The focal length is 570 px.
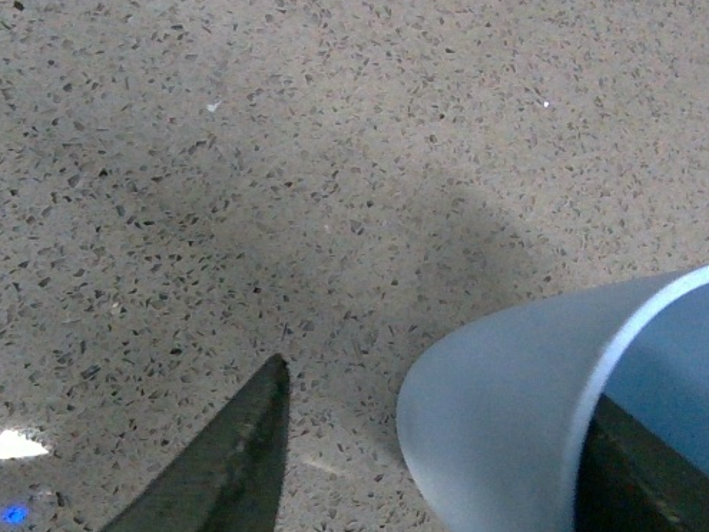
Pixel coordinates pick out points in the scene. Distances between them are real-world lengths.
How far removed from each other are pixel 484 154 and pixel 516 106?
2.5 cm

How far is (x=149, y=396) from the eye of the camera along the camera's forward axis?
0.151 m

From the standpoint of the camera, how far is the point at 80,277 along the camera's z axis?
0.486ft

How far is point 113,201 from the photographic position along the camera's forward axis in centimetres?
15.4

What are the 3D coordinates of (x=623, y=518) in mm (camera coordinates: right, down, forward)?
(35, 33, 74)

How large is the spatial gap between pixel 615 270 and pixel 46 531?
0.667 feet

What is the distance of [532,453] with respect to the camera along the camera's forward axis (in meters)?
0.083

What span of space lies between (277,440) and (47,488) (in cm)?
8.6

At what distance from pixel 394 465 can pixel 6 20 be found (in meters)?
0.165

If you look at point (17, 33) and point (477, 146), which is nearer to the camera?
point (17, 33)

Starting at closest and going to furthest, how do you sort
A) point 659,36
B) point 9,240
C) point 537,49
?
point 9,240
point 537,49
point 659,36

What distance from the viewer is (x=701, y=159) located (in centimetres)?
24.5

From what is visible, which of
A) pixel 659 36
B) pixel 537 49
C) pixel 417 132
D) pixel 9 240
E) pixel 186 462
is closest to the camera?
pixel 186 462

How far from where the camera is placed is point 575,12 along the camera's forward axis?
0.228 metres

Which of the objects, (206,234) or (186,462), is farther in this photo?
(206,234)

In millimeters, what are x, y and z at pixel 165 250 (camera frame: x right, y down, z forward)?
(-52, -4, 157)

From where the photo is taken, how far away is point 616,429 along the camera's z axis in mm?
77

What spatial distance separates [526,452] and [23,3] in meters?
0.164

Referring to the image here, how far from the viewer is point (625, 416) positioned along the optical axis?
0.080m

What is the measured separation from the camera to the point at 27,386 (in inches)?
5.56

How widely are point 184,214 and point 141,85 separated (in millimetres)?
38

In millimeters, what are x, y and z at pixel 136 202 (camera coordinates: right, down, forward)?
(-59, -17, 156)

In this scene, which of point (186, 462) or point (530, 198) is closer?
point (186, 462)
